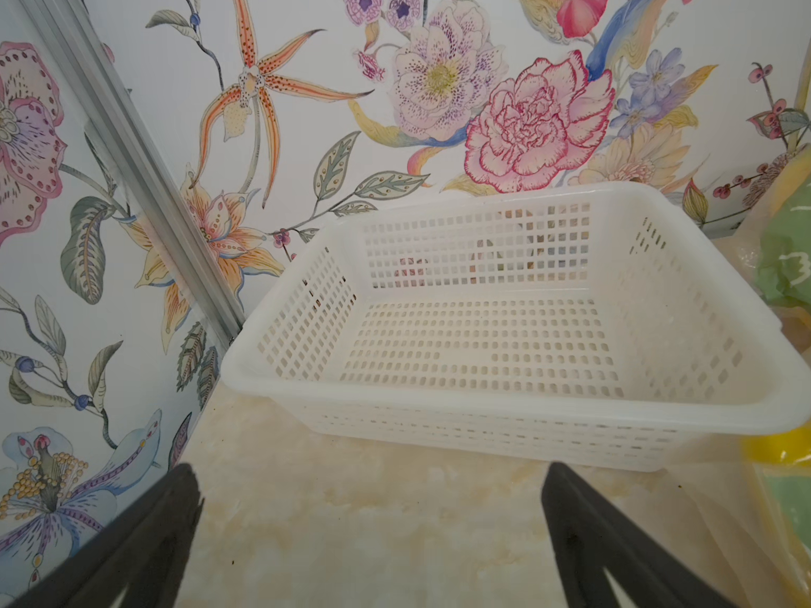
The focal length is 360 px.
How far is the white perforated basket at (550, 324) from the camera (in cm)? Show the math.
Real span ≈ 24.8 cm
Edge pixels: (511, 455), (542, 191)
Span in pixels = √((542 − 511)² + (455 − 191)²) = 266 px
Distance = focal length × real span ÷ span in pixels = 360 × 24.8 ÷ 266 = 33.6 cm
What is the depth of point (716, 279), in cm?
22.2
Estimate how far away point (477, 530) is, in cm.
24.0
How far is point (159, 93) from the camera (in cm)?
38.8
